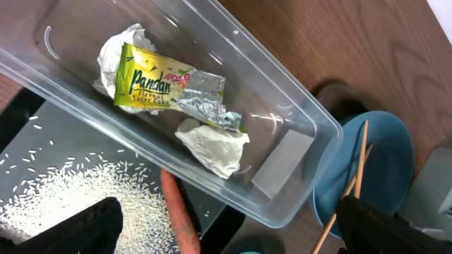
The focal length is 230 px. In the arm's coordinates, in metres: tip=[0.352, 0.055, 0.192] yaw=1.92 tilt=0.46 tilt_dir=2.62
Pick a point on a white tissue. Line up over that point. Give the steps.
White tissue: at (214, 144)
Going straight down, the gripper lands at: (168, 129)
Offset right in the image ≈ 0.047 m
Offset up in the image ≈ -0.013 m
Image right, in the arm's axes = (cos(yaw), sin(yaw)) = (cos(1.92), sin(1.92)) = (-0.342, 0.940)
Image up, in the arm's axes = (-sin(yaw), cos(yaw)) = (-0.940, -0.342)
Move = offset right × image right + offset up × image up = 0.047 × (-0.342, 0.940) + (-0.013) × (-0.940, -0.342) = (-0.004, 0.049) m
Goal = tip + move = (0.352, 0.055) + (-0.004, 0.049) = (0.348, 0.104) m
Length of the move = √((-0.004)² + 0.049²) = 0.049 m
Lined up before the move (within 0.02 m)? 0.049 ≥ 0.02, so no
